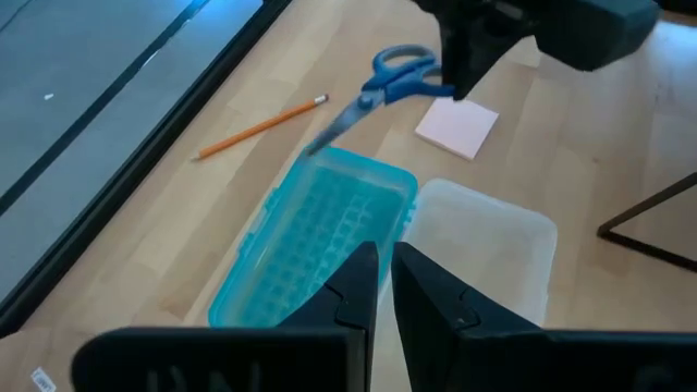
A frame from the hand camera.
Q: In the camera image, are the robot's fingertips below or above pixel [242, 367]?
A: Above.
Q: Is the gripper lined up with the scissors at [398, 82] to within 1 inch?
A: no
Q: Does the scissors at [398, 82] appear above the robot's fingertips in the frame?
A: Yes.
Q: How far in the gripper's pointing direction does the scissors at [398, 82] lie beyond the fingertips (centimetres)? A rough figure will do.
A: 20 centimetres forward.
